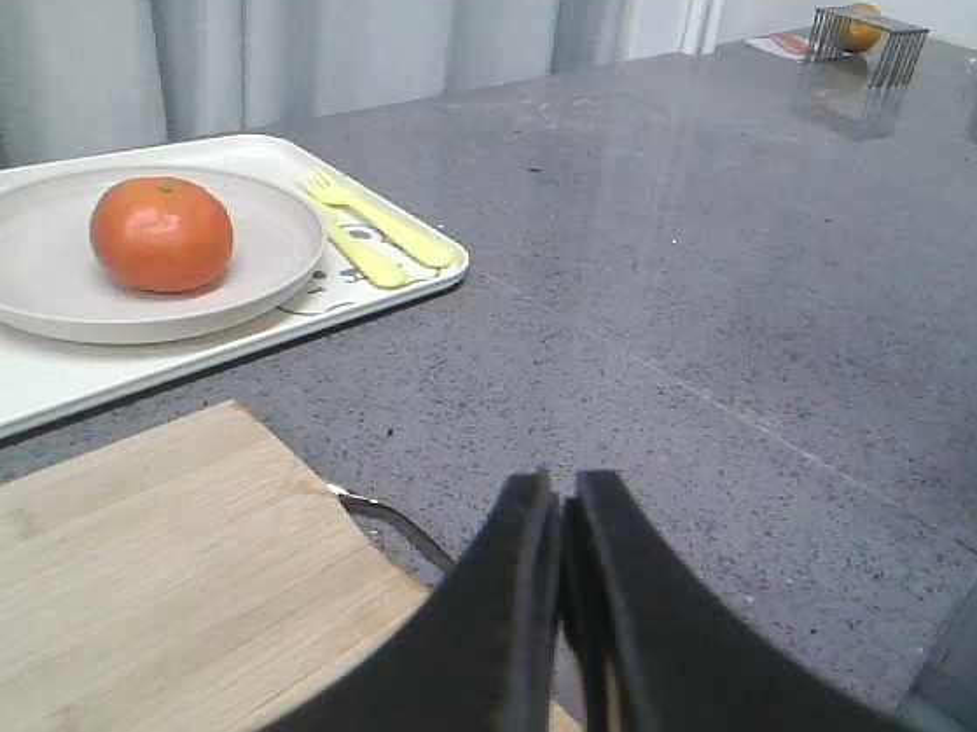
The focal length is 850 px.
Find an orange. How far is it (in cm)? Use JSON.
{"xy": [161, 233], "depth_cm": 45.6}
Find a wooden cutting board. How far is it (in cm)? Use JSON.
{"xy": [187, 582], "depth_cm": 31.3}
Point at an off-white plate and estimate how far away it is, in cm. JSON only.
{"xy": [60, 294], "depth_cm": 47.7}
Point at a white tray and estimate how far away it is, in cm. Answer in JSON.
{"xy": [53, 378], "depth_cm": 41.6}
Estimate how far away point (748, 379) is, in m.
0.50
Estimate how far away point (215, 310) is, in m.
0.44
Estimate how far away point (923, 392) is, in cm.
51.9
